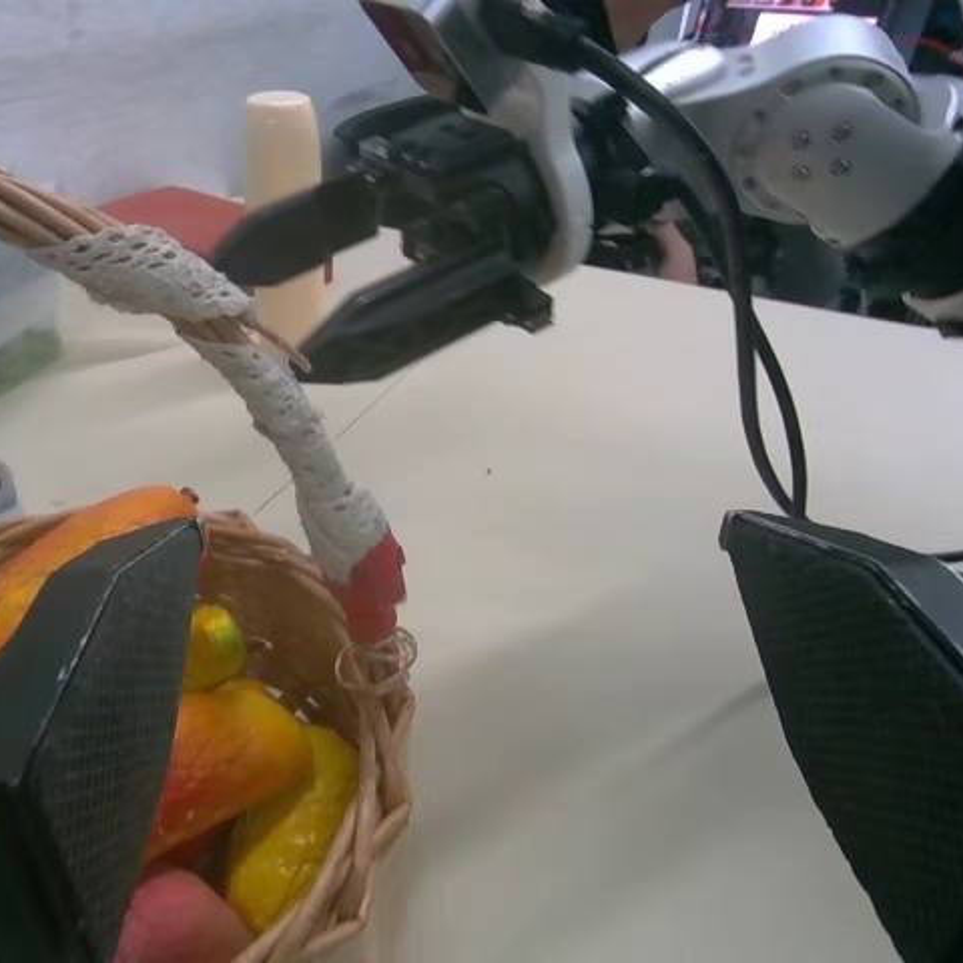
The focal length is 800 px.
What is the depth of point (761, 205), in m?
0.265
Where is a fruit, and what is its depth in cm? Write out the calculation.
Position in the image: (283, 837)
Opposite edges: (244, 917), (336, 734)
Apparent size = √((336 - 244)² + (917 - 734)²) = 205 px
Real size ≈ 6.2 cm
Distance = focal length × real size / apparent size = 800 × 6.2 / 205 = 24.2 cm
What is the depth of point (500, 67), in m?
0.211
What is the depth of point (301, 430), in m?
0.179
